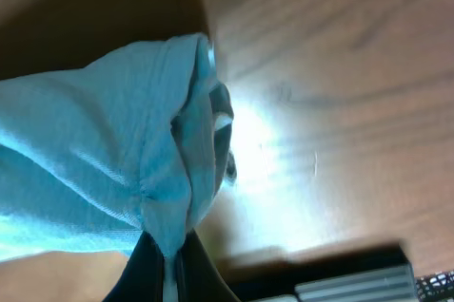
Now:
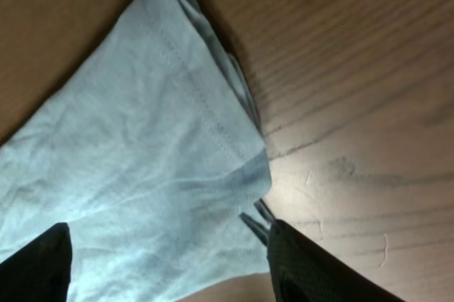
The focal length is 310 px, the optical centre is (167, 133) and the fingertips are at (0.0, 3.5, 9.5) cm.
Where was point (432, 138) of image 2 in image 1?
[355, 62]
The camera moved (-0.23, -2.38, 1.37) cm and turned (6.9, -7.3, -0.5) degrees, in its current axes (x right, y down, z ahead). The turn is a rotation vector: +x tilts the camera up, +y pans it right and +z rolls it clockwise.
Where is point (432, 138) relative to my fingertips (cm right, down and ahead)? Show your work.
Match in image 1: (355, 62)
Lens distortion: small
With the camera's turn undone = (355, 62) rotated by (-6.9, 7.3, 0.5) degrees = (410, 98)
Shift in y = 98 - 138 = -40 px
Pixels from centre = 98 - 133 = -35 px
Depth = (focal length × move down - pixels from centre × move ahead) / shift = (310 × (-2.38) - (-35) × 1.37) / (-40) = (-737.8 - (-47.95)) / (-40) = -689.85 / (-40) = 17.2 cm
Right of the camera ≈ 14.9 cm
Down from the camera ≈ 0.3 cm
From the fingertips = (right, down, depth) - fingertips = (14.9, 0.3, 17.2) - (0.0, 3.5, 9.5) = (14.9, -3.2, 7.7) cm
Between the fingers? no
